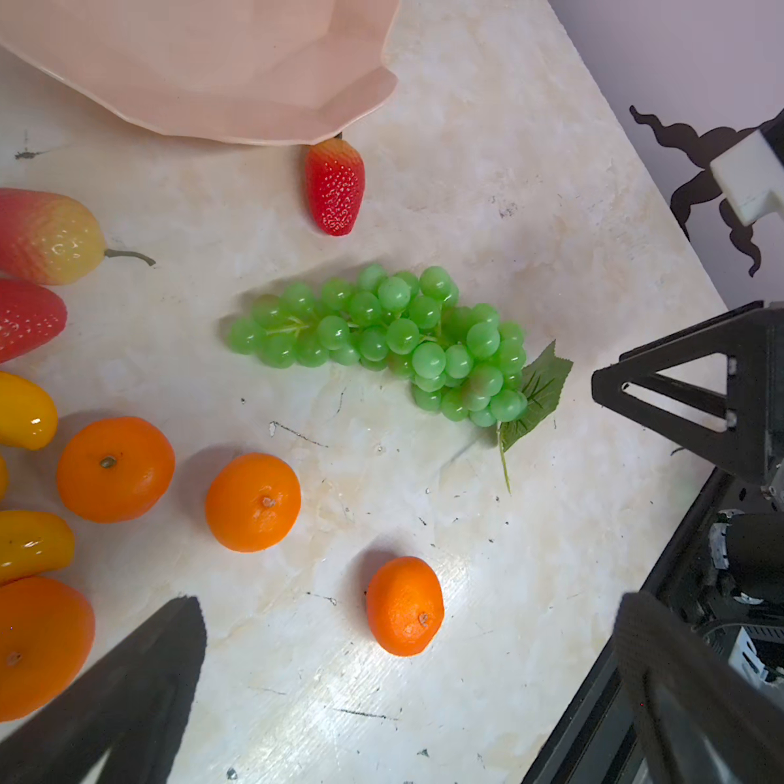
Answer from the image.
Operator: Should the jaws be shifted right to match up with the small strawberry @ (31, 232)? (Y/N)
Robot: N
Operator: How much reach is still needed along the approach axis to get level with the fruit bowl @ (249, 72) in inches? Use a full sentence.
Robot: Measured along the approach axis, the fingertips are short of the fruit bowl @ (249, 72) by 11.5 inches.
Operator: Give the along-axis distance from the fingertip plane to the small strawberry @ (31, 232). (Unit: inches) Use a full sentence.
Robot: Measured along the approach axis, the fingertips are short of the small strawberry @ (31, 232) by 5.1 inches.
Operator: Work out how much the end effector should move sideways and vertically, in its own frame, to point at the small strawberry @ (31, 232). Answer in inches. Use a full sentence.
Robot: The sideways and vertical offset from the gripper's axis to the small strawberry @ (31, 232) is 6.2 inches to the left and 2.2 inches up.
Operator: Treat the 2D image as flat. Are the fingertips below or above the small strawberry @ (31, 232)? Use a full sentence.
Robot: In the 2D image, the fingertips are below the small strawberry @ (31, 232).
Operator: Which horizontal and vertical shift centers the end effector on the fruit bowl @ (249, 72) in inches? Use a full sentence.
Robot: In the plane at right angles to the fingers, the tool must move to align with the fruit bowl @ (249, 72) by 4.1 inches to the left and 5.0 inches up.
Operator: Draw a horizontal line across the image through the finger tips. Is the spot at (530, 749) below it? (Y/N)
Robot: Y.
